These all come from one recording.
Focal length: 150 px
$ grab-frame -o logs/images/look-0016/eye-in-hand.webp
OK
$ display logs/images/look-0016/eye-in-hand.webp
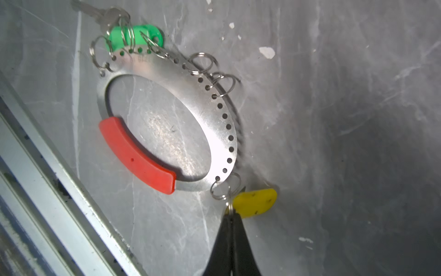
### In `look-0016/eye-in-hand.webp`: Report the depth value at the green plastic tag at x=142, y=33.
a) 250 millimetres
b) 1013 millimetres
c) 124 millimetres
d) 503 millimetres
c

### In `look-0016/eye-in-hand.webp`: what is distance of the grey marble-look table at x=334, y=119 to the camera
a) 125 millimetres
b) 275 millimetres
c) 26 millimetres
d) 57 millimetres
a

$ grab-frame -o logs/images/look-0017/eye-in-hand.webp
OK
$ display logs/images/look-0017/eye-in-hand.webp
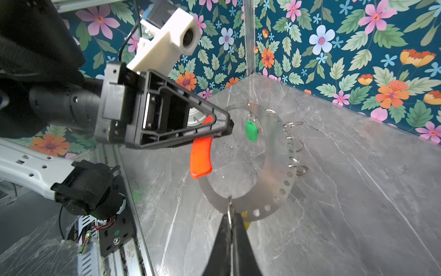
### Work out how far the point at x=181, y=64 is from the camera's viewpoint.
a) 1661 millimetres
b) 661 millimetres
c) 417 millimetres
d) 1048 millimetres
b

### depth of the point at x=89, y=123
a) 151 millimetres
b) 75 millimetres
a

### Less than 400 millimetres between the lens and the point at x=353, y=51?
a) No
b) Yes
a

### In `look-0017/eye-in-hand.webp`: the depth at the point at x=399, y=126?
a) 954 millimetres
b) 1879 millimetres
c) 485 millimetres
c

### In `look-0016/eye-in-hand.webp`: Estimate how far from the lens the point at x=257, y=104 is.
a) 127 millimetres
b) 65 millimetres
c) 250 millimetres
a

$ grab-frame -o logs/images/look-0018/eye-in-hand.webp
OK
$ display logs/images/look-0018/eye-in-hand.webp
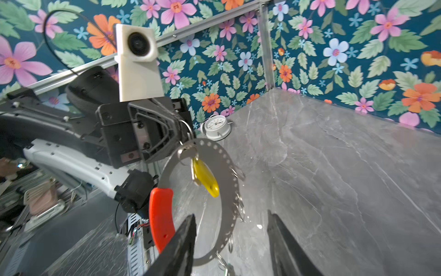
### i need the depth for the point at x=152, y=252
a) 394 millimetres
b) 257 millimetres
a

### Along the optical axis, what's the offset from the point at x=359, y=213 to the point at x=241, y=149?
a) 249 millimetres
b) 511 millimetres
a

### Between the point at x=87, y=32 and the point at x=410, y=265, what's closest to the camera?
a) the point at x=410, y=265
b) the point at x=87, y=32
a

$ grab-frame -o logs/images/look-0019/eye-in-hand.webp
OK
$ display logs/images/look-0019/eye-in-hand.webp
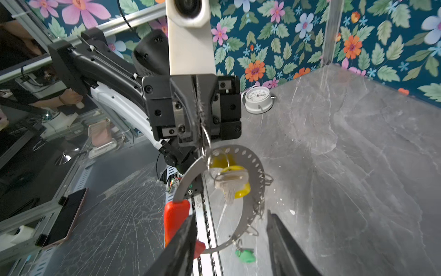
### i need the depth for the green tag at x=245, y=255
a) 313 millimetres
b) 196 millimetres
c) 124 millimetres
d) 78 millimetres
a

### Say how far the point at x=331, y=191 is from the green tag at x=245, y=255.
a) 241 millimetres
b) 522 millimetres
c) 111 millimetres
a

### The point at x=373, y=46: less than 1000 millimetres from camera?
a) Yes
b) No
a

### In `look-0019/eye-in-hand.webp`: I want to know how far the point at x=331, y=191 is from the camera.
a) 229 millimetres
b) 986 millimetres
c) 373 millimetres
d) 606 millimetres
c

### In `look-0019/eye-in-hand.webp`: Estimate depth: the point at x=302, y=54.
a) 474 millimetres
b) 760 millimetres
b

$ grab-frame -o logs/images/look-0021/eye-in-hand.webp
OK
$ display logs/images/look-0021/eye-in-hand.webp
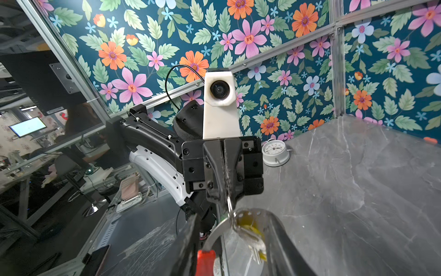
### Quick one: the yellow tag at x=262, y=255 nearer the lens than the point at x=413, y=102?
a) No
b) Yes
b

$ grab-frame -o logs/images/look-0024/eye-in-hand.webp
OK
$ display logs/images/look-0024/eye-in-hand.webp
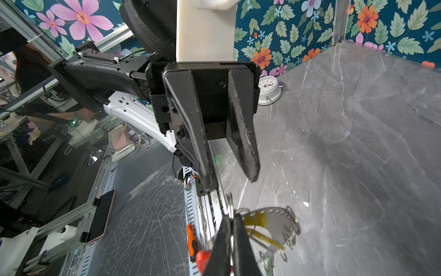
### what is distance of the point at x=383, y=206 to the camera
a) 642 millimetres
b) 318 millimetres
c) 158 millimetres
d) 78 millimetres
b

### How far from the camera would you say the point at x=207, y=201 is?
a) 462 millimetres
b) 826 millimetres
a

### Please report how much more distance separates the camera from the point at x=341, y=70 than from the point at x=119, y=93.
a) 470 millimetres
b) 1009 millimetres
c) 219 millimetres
c

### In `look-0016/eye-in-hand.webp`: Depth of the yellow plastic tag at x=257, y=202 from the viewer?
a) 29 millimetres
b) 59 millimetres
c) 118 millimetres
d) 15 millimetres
c

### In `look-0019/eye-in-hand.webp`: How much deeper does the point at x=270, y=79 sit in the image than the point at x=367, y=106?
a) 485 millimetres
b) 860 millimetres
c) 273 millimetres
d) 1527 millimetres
c

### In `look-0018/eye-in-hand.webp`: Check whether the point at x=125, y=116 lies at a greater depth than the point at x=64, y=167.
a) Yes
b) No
b

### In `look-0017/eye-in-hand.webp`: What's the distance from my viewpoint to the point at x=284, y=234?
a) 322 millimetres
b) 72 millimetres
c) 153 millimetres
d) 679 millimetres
a

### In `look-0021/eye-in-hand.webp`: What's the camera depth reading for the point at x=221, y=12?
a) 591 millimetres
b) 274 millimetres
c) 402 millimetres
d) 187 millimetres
a

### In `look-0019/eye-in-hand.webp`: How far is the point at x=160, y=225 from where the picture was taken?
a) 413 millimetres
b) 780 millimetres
a

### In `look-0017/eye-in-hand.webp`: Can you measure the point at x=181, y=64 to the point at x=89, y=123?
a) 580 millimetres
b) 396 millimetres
a

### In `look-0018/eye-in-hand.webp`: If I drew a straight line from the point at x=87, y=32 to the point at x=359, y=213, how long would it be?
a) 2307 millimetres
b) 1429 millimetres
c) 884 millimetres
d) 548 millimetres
c

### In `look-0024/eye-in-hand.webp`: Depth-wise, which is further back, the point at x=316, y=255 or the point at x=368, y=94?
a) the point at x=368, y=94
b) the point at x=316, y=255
a

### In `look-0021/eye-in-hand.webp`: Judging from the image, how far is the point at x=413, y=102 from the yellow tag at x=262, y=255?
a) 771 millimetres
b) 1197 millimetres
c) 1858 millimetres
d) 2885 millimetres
a

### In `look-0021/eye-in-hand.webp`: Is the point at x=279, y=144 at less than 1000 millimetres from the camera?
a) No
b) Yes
b

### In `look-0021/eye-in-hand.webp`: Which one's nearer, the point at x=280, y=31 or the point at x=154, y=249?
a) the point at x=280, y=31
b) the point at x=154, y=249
b

